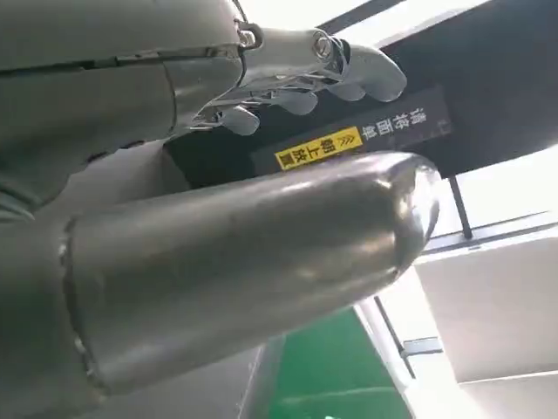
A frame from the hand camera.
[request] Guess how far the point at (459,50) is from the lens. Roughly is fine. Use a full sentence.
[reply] The distance between the lens and the point at (459,50) is 0.26 m.
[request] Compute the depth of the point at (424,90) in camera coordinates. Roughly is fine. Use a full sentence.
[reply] From the lens, the point at (424,90) is about 0.28 m away.
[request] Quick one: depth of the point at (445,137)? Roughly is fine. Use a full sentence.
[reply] The point at (445,137) appears at a camera distance of 0.30 m.
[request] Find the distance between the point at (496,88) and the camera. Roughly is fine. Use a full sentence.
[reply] The depth of the point at (496,88) is 0.27 m.
